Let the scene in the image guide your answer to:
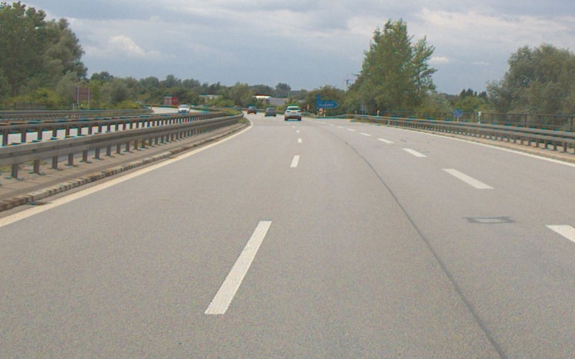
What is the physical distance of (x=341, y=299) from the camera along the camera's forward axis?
820 cm

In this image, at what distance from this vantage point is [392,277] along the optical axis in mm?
9186

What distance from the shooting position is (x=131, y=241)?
1178 cm

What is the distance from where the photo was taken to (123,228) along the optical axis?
13.0 meters

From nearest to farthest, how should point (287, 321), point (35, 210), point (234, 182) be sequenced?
point (287, 321), point (35, 210), point (234, 182)

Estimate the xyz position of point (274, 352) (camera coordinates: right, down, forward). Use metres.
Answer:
(-0.07, 1.03, 6.44)

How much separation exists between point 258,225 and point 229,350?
6.65 m

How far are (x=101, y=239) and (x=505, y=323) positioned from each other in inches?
237

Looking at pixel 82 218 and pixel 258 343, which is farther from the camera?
pixel 82 218

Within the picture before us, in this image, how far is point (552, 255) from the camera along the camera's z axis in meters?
10.5

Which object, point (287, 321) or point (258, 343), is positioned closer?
point (258, 343)

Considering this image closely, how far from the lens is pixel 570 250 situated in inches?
417

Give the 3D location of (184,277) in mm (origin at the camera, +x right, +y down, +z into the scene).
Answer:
(-927, 841, 9304)

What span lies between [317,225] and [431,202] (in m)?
3.63

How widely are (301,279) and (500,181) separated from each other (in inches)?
483

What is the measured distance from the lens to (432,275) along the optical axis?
9324 mm

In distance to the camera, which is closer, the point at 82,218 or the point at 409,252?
the point at 409,252

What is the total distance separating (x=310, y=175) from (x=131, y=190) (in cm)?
531

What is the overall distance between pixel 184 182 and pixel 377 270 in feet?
37.7

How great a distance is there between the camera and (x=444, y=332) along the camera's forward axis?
694 centimetres

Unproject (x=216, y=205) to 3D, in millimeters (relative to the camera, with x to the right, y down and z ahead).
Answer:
(-1103, 380, 16115)

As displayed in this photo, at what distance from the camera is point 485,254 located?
10.5 meters

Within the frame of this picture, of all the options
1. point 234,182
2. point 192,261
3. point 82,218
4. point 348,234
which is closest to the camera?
point 192,261
